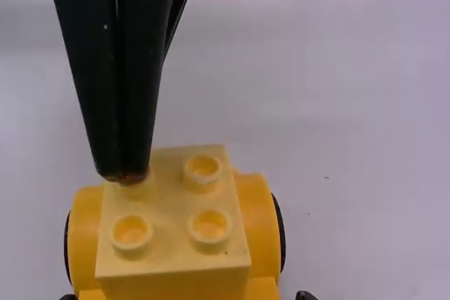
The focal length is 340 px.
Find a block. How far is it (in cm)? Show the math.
Location: (173, 282)
Endpoints: (99, 233), (242, 222)
Apparent size = √((242 - 99)² + (233 - 222)²) = 143 px
Physical size ≈ 3.3 cm
Depth = focal length · physical size / apparent size = 340 · 3.3 / 143 = 7.8 cm
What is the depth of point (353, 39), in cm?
22.4
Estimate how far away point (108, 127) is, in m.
0.065
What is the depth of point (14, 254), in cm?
12.5
